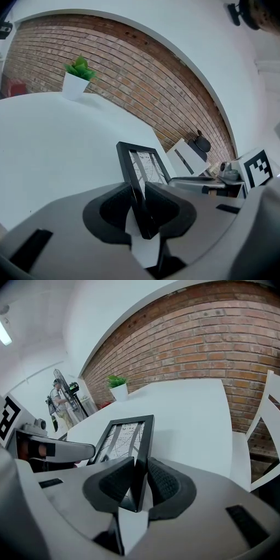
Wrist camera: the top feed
- estimated depth of the potted green plant at x=77, y=76: 21.4 cm
- sensor-to-point at x=187, y=84 distance: 63.7 cm
- the point at x=152, y=135 camera distance: 54.7 cm
- the point at x=104, y=132 range from camera: 23.5 cm
- the point at x=203, y=131 vs the point at x=136, y=206 farther: the point at x=203, y=131
